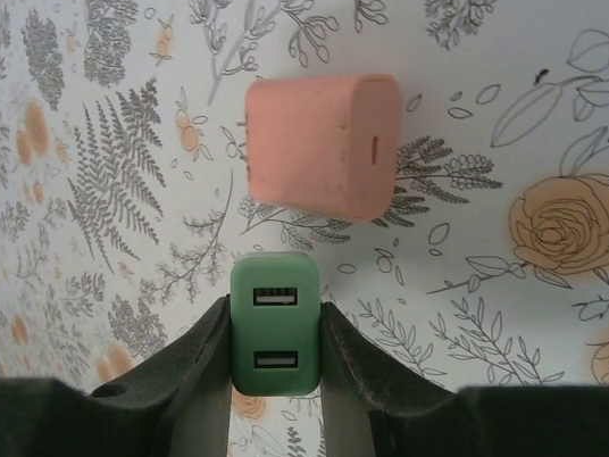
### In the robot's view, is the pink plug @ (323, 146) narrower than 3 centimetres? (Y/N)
N

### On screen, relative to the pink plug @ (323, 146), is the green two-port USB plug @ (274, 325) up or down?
down

